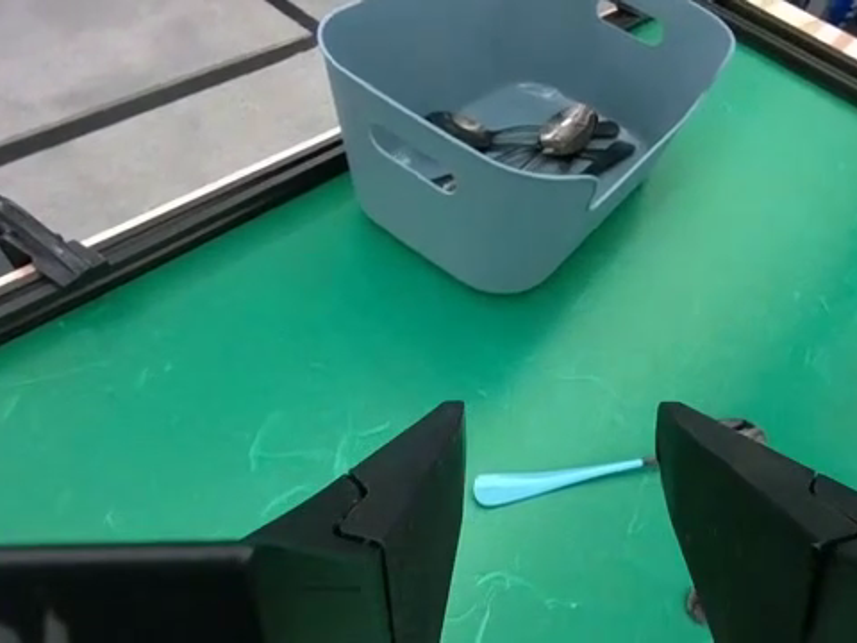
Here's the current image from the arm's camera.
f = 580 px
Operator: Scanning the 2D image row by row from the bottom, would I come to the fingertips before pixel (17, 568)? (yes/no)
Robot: No.
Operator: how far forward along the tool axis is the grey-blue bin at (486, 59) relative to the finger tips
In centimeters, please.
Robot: Something like 41.9 cm.
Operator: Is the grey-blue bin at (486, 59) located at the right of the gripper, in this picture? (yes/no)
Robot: no
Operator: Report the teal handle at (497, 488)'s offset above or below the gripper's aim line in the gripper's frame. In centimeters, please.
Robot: Shift 12.5 cm down.
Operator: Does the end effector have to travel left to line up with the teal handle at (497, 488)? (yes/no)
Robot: yes
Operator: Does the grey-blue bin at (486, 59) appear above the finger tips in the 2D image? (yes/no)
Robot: Yes.
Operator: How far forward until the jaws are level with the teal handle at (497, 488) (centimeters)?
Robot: About 15.7 cm along the axis.
